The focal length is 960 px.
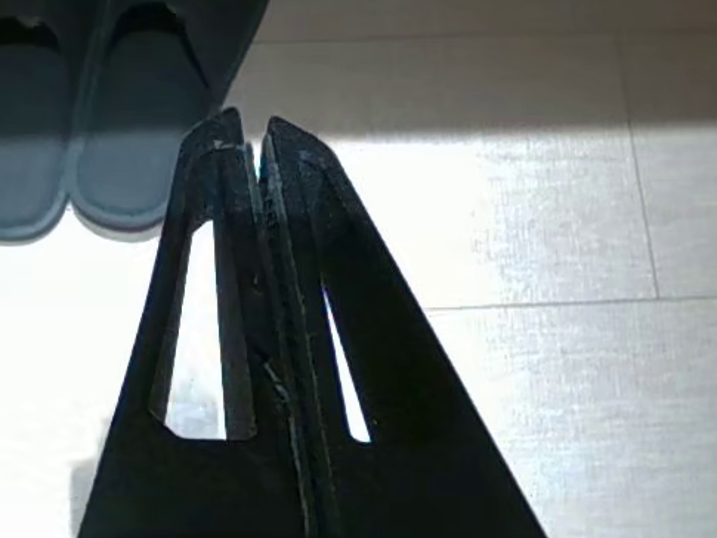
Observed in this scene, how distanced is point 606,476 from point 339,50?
1.092 ft

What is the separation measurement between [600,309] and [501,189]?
0.10 m

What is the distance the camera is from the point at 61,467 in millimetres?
600

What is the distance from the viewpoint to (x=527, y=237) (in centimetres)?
68.1

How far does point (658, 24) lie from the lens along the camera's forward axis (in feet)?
2.38

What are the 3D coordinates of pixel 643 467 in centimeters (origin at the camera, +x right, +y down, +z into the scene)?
(17.8, 12.5, 66.9)

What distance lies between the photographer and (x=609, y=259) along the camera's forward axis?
0.69 m

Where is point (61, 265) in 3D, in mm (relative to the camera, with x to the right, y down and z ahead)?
(-199, -2, 621)

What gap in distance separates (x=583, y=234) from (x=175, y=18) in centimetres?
31.4

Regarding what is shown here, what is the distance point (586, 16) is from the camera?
2.357 ft

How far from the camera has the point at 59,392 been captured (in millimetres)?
608

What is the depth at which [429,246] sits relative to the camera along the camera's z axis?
26.29 inches

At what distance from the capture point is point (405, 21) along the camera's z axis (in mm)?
694

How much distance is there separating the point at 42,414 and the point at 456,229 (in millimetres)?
302

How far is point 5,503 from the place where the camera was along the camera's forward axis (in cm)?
59.0

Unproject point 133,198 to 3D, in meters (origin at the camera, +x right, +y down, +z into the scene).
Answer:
(-0.147, -0.046, 0.613)
